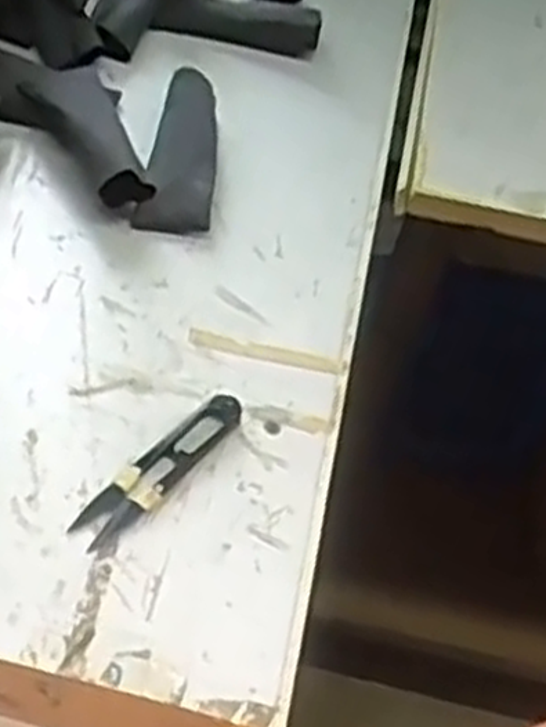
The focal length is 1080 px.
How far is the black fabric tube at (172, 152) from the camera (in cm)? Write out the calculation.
Opposite edges: (189, 67), (169, 233)
Actual span ~ 9.3 cm
Span in pixels = sqrt((189 - 169)**2 + (233 - 67)**2) = 167 px
Distance from the camera = focal length * actual span / span in pixels = 1080 * 9.3 / 167 = 60.1 cm
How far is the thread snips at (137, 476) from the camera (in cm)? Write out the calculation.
Opposite edges: (87, 550), (240, 401)
Actual span ~ 9.8 cm
Span in pixels = sqrt((240 - 87)**2 + (550 - 401)**2) = 214 px
Distance from the camera = focal length * actual span / span in pixels = 1080 * 9.8 / 214 = 49.5 cm
